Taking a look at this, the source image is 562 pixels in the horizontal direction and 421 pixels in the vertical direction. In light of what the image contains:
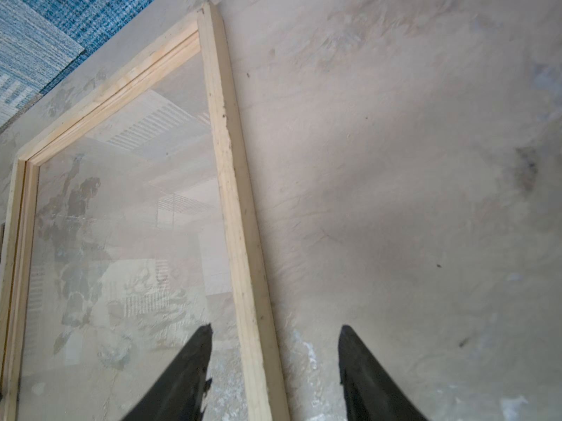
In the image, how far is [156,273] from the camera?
0.195 m

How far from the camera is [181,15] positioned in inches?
9.39

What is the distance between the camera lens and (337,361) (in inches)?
5.17

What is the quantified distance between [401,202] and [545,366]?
3.26 inches

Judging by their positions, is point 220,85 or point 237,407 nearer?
point 237,407

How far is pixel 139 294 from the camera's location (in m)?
0.199

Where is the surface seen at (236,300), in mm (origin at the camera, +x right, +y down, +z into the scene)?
(-28, 52, 146)

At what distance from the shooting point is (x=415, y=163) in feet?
0.433

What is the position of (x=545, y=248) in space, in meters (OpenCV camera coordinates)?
(0.115, 0.016, 0.106)

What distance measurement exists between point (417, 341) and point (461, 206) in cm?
6.6

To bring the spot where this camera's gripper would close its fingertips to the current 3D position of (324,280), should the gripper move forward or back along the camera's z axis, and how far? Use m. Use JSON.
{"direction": "forward", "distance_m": 0.046}

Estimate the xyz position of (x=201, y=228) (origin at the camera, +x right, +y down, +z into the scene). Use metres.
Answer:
(-0.062, 0.013, 0.184)

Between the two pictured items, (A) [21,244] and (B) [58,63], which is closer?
(A) [21,244]

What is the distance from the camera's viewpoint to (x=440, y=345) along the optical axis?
0.115 meters

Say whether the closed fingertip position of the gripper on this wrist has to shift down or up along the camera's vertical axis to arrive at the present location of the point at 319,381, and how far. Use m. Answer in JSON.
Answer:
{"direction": "down", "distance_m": 0.040}

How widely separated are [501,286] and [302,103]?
14.4cm

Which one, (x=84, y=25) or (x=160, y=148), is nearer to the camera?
(x=160, y=148)

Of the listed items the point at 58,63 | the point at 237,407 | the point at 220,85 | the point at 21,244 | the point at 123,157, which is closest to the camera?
the point at 237,407

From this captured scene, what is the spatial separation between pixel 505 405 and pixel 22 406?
1.332ft

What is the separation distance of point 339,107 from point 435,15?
0.071 meters

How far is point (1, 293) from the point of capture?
28.5 centimetres

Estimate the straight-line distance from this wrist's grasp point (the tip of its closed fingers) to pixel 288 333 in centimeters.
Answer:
5.4

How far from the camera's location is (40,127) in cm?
33.4

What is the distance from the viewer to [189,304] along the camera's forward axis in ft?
0.581

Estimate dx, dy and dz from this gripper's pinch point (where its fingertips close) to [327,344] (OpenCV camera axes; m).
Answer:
(0.030, 0.021, 0.040)

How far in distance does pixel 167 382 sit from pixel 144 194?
0.620ft

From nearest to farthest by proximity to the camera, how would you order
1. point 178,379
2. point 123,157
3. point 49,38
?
point 178,379 → point 123,157 → point 49,38
